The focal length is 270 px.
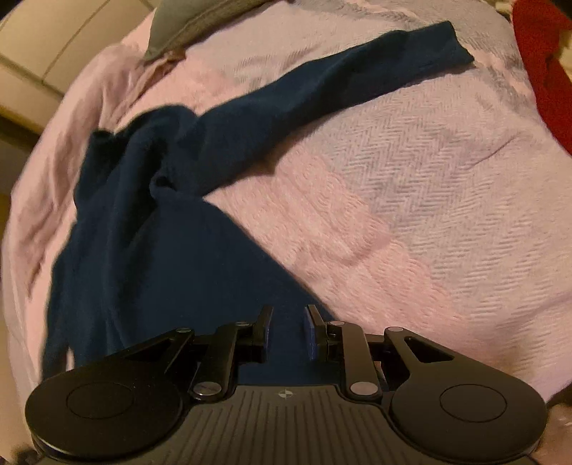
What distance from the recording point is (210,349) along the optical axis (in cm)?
7.5

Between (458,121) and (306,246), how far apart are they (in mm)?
173

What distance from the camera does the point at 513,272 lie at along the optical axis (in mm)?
136

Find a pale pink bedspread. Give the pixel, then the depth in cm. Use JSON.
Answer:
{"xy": [410, 200], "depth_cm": 18.2}

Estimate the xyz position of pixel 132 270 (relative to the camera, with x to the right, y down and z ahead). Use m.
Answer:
(-0.173, 0.026, 0.267)

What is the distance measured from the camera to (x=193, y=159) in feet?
0.897

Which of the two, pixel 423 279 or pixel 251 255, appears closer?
pixel 423 279

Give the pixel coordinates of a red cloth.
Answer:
(543, 68)

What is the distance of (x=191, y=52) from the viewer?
37.7 cm

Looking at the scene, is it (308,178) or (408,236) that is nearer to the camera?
(408,236)

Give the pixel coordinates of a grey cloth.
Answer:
(186, 25)

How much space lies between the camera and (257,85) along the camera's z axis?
0.934 feet

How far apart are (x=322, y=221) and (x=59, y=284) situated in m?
0.513

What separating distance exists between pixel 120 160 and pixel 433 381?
0.459m

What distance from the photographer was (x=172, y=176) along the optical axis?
11.15 inches

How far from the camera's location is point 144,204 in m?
0.292

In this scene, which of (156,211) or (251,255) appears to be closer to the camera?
(251,255)

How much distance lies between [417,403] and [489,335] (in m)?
0.146

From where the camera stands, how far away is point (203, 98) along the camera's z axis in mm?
324

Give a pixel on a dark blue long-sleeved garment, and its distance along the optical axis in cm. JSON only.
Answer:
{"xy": [171, 229], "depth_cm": 26.4}

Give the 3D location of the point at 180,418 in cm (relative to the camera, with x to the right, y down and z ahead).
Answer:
(-2.2, 3.6, 4.4)
